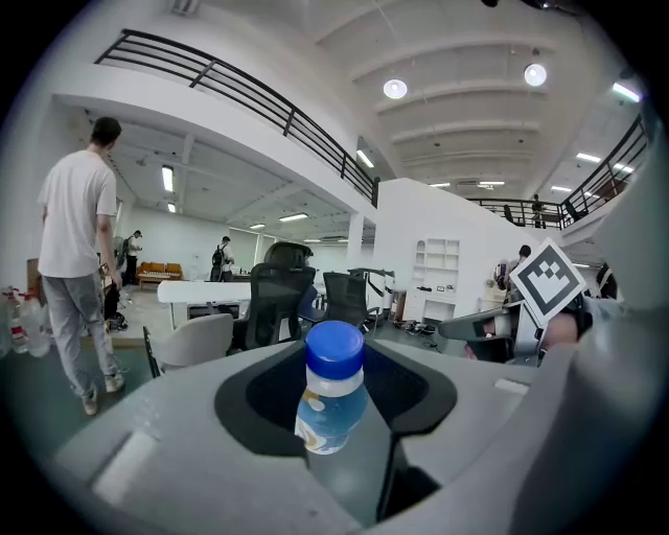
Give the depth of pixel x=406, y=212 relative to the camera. 371.8cm
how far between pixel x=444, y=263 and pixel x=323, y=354 387.2cm
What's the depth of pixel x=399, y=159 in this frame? 527.3cm
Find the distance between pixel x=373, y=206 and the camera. 431.8cm
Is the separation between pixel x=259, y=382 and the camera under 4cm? No
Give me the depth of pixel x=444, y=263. 308.3cm
